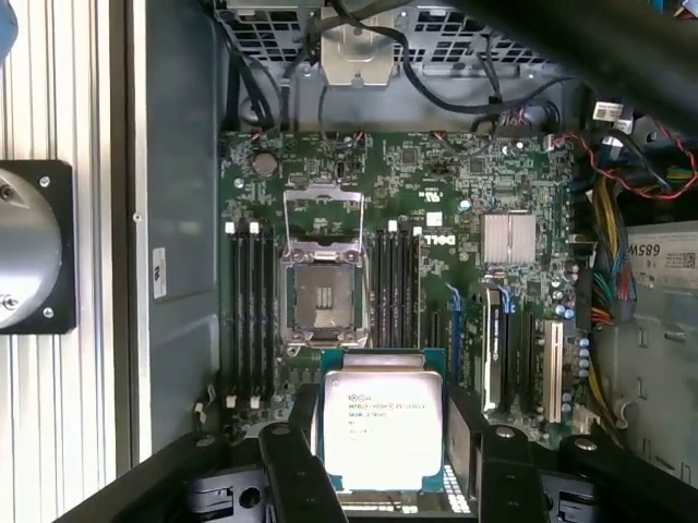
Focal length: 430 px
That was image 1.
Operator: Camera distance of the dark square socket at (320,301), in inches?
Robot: 14.6 in.
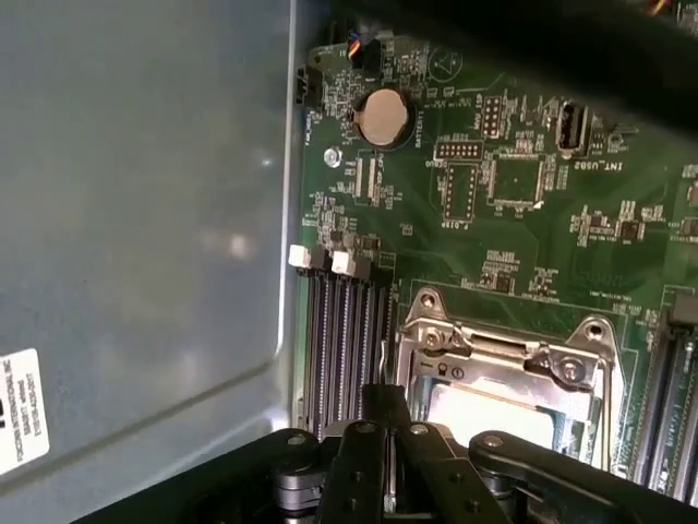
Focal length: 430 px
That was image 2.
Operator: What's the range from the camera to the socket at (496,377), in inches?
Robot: 5.7 in.
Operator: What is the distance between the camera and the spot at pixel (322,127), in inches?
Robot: 7.0 in.
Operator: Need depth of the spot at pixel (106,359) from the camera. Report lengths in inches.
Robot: 4.9 in.
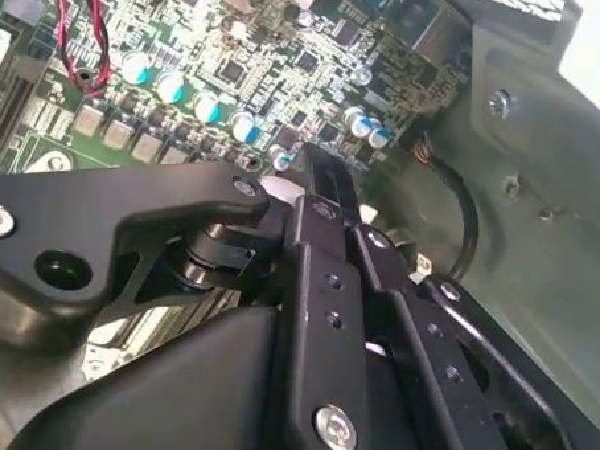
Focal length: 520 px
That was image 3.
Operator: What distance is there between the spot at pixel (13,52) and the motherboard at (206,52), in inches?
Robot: 2.3 in.
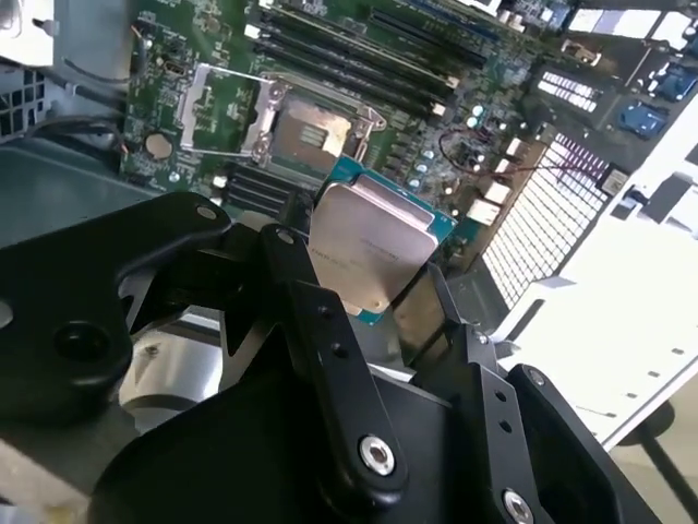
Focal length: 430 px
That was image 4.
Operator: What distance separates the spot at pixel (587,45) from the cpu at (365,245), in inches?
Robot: 9.2 in.
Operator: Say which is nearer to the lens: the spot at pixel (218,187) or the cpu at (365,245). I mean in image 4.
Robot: The cpu at (365,245).
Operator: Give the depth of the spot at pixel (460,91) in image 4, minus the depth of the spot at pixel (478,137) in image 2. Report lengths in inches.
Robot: 7.2 in.
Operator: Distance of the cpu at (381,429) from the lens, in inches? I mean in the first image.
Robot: 6.0 in.
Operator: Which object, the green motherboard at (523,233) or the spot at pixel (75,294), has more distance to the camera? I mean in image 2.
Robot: The green motherboard at (523,233).
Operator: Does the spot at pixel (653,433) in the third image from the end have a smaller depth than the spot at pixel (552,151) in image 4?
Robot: Yes.
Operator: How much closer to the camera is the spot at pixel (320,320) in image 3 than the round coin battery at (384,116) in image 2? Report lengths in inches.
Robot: 2.9 in.
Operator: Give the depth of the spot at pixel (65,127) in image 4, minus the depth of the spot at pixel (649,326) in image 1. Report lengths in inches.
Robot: 1.9 in.
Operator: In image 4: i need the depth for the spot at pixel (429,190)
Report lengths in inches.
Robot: 14.5 in.
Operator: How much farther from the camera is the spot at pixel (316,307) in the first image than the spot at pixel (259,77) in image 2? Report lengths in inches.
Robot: 8.3 in.
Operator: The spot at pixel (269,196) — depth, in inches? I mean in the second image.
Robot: 6.9 in.
